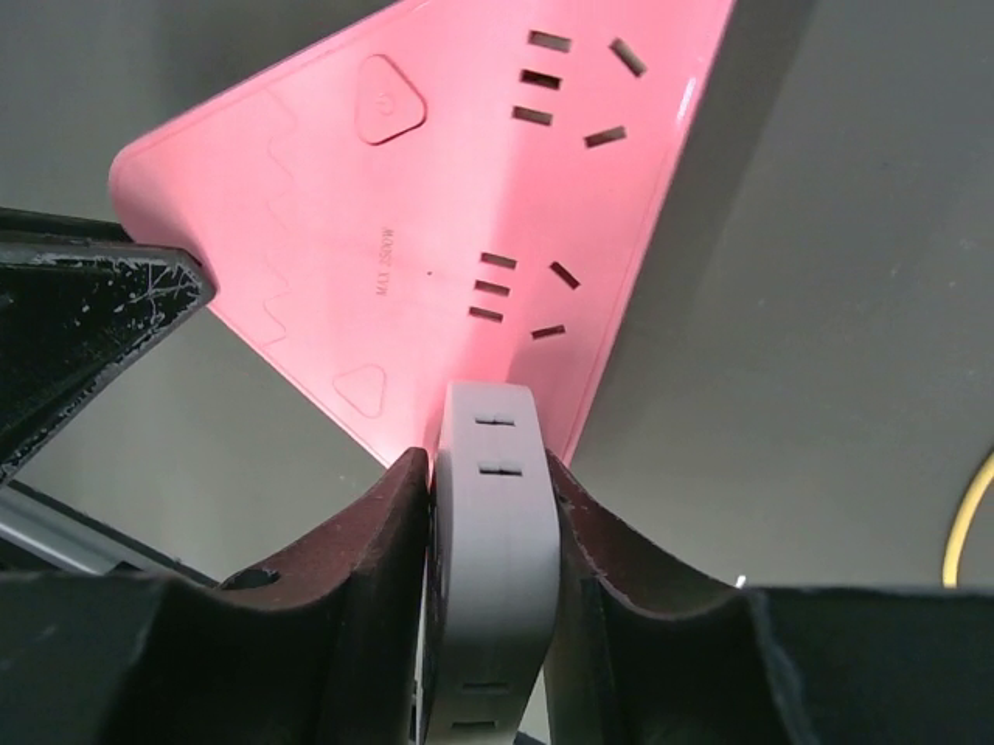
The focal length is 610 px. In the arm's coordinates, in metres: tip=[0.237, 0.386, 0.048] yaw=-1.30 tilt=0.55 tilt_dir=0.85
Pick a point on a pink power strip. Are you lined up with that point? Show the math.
Pink power strip: pixel (420, 205)
Going straight down, the gripper lands at: (522, 399)
Error right in the picture ≈ -0.013 m
Error up in the picture ≈ 0.060 m
Picture right, in the arm's axes = (cos(yaw), sin(yaw)) = (cos(-1.30), sin(-1.30)) = (0.267, -0.964)
Picture up, in the arm's axes = (-sin(yaw), cos(yaw)) = (0.964, 0.267)
Move = error right × picture right + error up × picture up = -0.013 × (0.267, -0.964) + 0.060 × (0.964, 0.267) = (0.054, 0.029) m
Target = tip + move = (0.237, 0.386) + (0.054, 0.029) = (0.291, 0.415) m
Length of the move = √(0.054² + 0.029²) = 0.061 m
Lined up (within 0.02 m)? 0.061 ≥ 0.02, so no
